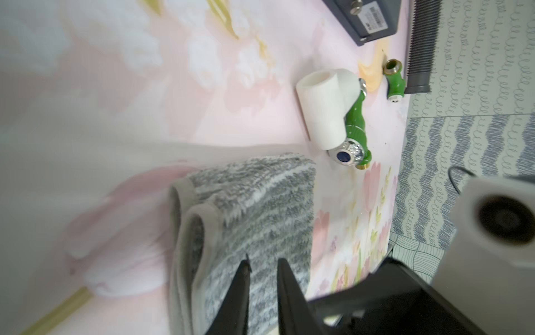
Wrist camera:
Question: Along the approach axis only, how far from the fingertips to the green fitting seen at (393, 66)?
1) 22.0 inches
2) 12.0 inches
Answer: 2) 12.0 inches

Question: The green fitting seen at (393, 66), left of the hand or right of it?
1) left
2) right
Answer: 2) right

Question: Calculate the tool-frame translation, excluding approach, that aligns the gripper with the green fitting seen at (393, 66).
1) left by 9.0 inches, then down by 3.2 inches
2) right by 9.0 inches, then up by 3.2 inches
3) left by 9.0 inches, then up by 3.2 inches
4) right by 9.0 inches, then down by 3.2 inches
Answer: 2) right by 9.0 inches, then up by 3.2 inches

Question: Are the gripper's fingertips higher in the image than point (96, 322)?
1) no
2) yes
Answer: 2) yes

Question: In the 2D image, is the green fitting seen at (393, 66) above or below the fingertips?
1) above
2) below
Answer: 1) above

